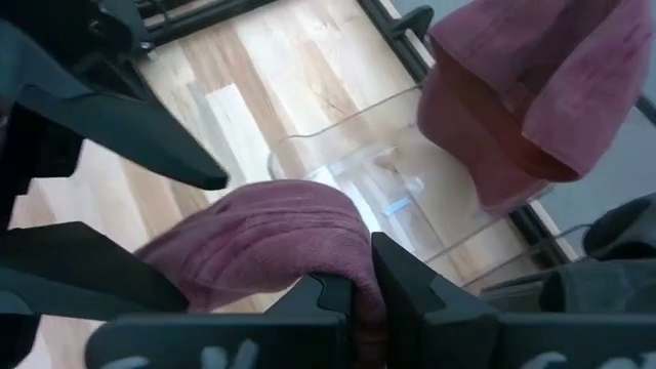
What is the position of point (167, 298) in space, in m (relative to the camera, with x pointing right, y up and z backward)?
(-0.045, -0.031, -0.092)

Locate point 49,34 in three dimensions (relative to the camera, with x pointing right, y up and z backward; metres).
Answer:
(-0.079, 0.043, -0.094)

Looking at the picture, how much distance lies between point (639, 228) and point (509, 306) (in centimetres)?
11.9

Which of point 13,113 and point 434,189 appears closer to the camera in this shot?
point 13,113

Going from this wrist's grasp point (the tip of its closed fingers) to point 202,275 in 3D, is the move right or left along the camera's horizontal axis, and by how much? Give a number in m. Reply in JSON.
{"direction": "left", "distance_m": 0.049}

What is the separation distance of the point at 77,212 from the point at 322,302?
17.58 inches

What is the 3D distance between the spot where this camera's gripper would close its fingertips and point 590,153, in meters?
0.21

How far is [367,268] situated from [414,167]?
363 mm

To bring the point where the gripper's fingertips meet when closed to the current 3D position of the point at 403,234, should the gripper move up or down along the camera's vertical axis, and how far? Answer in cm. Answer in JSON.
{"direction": "down", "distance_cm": 3.9}

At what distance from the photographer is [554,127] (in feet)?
0.79

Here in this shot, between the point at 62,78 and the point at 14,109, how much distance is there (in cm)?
5.4

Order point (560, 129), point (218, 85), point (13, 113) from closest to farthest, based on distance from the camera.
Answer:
point (13, 113)
point (560, 129)
point (218, 85)

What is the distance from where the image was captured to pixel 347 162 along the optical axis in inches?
16.82

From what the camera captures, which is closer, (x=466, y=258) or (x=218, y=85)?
(x=466, y=258)

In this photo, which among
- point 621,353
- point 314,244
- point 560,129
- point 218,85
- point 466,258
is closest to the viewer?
point 621,353

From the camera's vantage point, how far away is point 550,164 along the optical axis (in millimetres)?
275

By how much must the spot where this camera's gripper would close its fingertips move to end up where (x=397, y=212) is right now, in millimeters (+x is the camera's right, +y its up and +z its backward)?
(73, -13, -300)

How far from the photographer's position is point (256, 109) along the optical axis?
1.461 ft

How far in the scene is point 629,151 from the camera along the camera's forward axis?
45.5 cm

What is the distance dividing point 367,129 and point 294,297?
39.6 centimetres

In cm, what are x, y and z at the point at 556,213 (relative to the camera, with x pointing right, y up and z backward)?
(28.2, -3.3, -40.9)

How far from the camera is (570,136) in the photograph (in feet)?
0.76

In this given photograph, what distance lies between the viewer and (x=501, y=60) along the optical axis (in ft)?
0.97

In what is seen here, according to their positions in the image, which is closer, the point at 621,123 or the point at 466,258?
the point at 621,123

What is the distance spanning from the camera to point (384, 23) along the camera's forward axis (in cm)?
48.1

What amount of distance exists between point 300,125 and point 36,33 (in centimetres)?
35.4

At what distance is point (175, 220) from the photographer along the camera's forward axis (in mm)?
395
